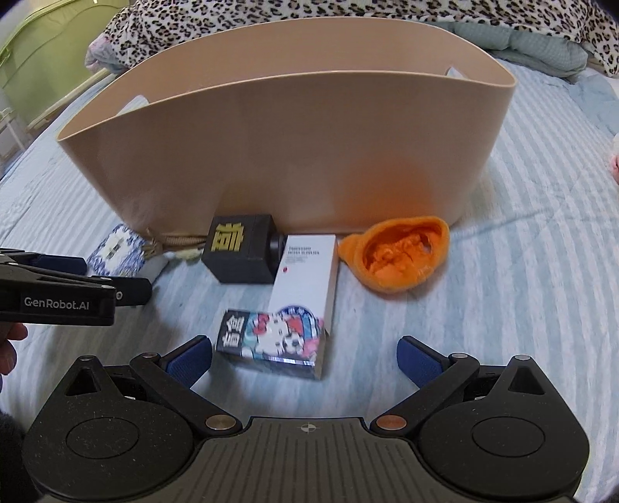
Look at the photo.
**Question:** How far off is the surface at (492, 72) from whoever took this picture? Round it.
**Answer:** 0.12 meters

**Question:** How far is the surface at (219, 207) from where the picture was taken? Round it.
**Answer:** 0.17 meters

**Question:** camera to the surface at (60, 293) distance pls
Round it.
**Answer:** 0.10 meters

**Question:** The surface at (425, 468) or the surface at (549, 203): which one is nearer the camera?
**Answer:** The surface at (425, 468)

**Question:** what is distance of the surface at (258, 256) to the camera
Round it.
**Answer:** 0.16 meters

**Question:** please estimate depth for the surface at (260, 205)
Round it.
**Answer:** 0.16 meters

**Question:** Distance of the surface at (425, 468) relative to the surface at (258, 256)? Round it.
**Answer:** 0.13 meters

